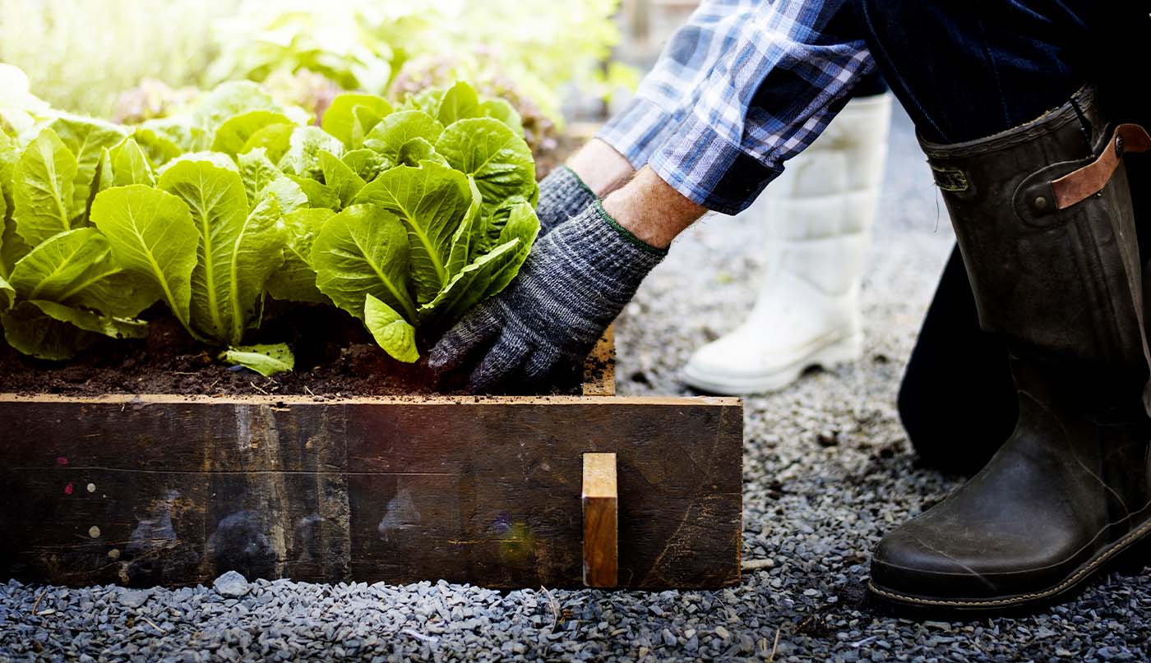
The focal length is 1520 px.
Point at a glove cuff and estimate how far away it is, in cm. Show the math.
Pixel: (603, 253)
Opposite edges: (560, 227), (642, 278)
Size in the image = √((642 - 560)² + (278 - 227)²) = 97 px
Real size ≈ 8.4 cm
Depth = focal length · real size / size in the image = 1520 · 8.4 / 97 = 131.6 cm
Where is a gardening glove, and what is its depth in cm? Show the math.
Pixel: (549, 306)
Opposite edges: (441, 373), (635, 237)
Size in the image = √((635 - 441)² + (373 - 237)²) = 237 px
Real size ≈ 20.5 cm
Depth = focal length · real size / size in the image = 1520 · 20.5 / 237 = 131.5 cm
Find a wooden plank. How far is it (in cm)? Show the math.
Pixel: (601, 520)
Opposite edges: (600, 453), (601, 586)
Size in the image = √((601 - 600)² + (586 - 453)²) = 133 px
Real size ≈ 10.8 cm
Depth = focal length · real size / size in the image = 1520 · 10.8 / 133 = 123.4 cm
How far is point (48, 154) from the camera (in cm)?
134.6
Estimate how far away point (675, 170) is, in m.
1.294
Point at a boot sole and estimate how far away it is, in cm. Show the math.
Pixel: (780, 375)
Opposite edges: (688, 386), (861, 349)
Size in the image = √((861 - 688)² + (386 - 349)²) = 177 px
Real size ≈ 22.7 cm
Depth = focal length · real size / size in the image = 1520 · 22.7 / 177 = 194.9 cm
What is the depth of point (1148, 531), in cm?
134.4
